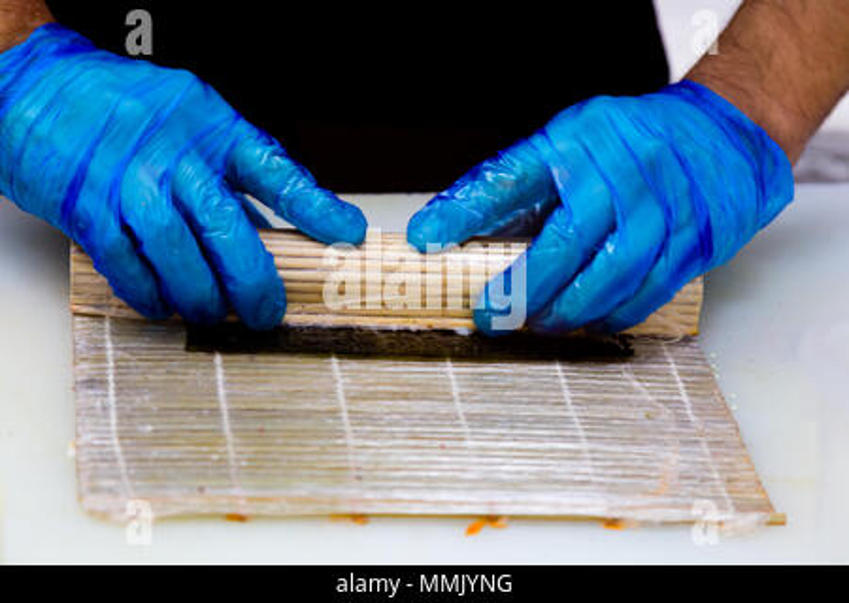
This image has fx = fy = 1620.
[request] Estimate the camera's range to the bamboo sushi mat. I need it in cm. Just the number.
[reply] 59
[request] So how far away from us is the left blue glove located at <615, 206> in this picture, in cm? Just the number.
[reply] 61
